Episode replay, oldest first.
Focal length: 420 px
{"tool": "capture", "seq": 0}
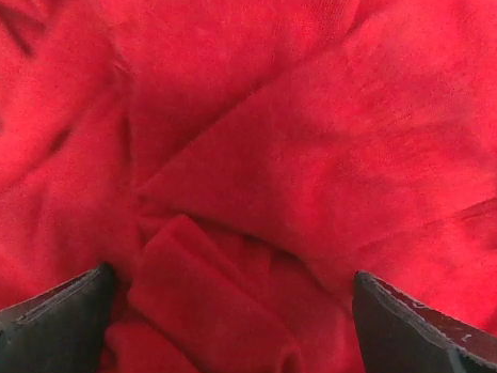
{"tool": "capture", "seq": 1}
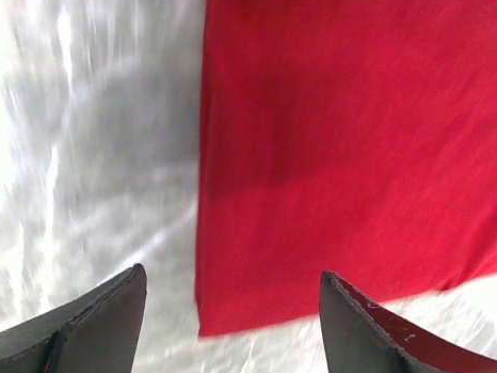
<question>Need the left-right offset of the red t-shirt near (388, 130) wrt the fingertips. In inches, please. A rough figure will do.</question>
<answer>Right: 3 inches</answer>
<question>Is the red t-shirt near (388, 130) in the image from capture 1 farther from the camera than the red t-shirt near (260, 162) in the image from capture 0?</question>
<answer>Yes</answer>
